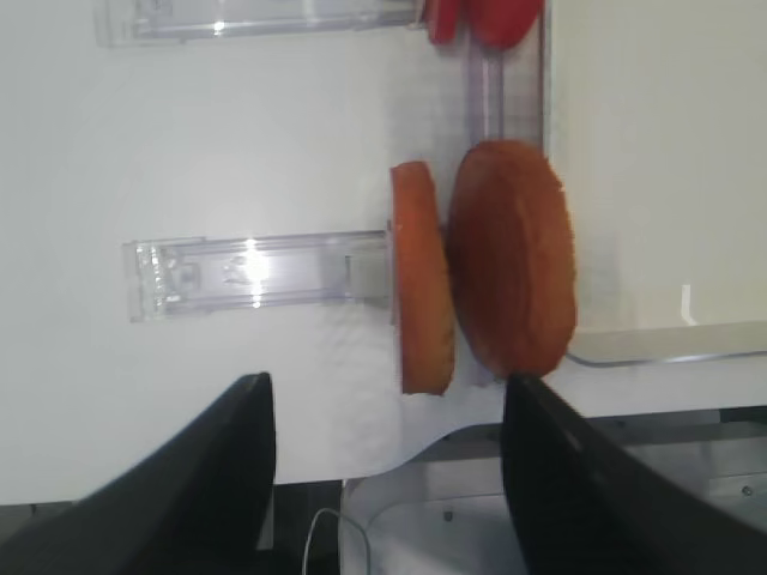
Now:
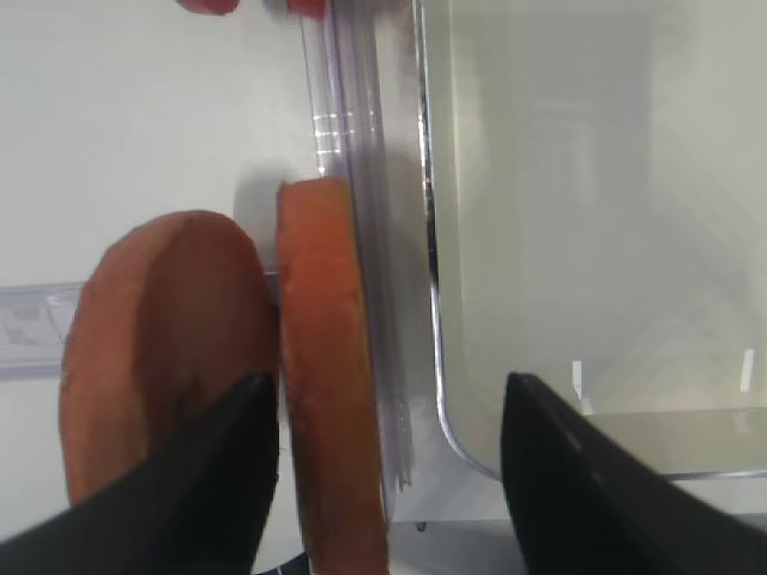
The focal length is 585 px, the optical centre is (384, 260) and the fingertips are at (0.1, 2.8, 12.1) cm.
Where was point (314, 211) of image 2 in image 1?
[524, 154]
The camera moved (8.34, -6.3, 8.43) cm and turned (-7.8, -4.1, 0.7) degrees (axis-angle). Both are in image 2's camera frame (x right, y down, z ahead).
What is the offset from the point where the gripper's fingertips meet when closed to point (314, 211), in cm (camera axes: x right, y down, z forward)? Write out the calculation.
Match in image 1: (524, 154)
Lens distortion: small
Without the rotation = (524, 154) rotated by (7.8, 4.1, -0.7) degrees = (573, 64)
Parallax in x = 573 - 314 = 259 px
Pixels from centre = 573 - 384 = 189 px
Depth = (focal length * move right - pixels from centre * move ahead) / parallax = (585 * 8.34 - 189 * 8.43) / 259 = (4878.9 - 1593.27) / 259 = 3285.63 / 259 = 12.7 cm
Right of the camera = (x - centre x) * depth / focal length = (314 - 384) * 12.7 / 585 = -1.5 cm
Down from the camera = (y - centre y) * depth / focal length = (211 - 260) * 12.7 / 585 = -1.1 cm
Offset = (right, down, depth) - fingertips = (-1.5, -1.1, 12.7) - (0.1, 2.8, 12.1) = (-1.6, -3.9, 0.6) cm
Is that point where the fingertips would close? no
